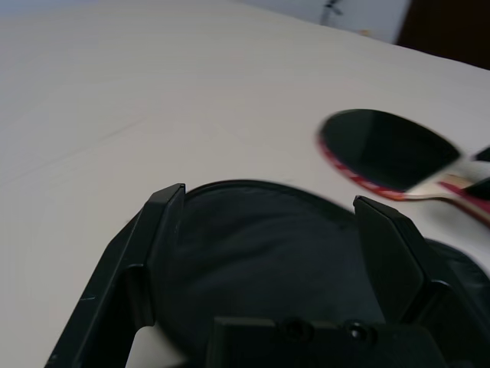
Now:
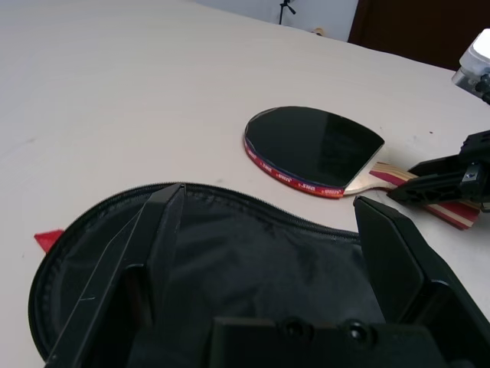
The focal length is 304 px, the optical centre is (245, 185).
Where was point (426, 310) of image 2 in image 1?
on the gripper
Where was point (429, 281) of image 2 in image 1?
on the gripper
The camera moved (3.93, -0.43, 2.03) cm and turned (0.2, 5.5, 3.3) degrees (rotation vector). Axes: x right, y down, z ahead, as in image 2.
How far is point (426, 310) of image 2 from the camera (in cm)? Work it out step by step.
Same point in image 1: it moves with the camera, so can't triangulate
Depth by eye ≈ 8.3 cm
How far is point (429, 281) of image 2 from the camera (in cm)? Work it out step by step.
Same point in image 1: it moves with the camera, so can't triangulate
Depth by eye ≈ 7.9 cm
